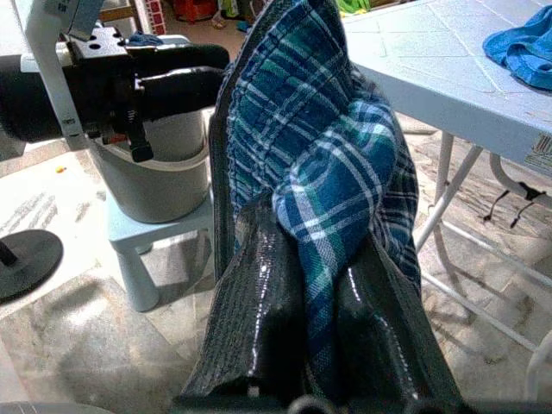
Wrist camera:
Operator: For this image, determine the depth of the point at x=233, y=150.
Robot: 10.9 cm
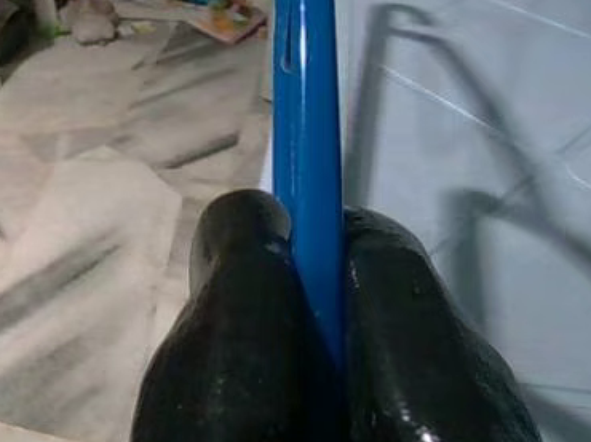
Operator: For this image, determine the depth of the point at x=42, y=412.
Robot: 95.7 cm
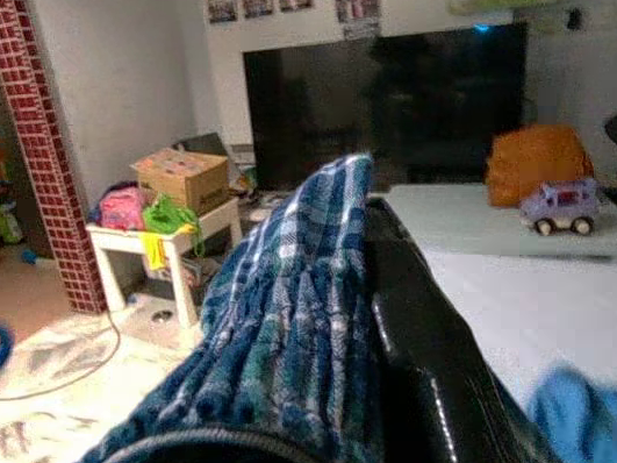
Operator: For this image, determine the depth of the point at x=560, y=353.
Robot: 46.9 cm
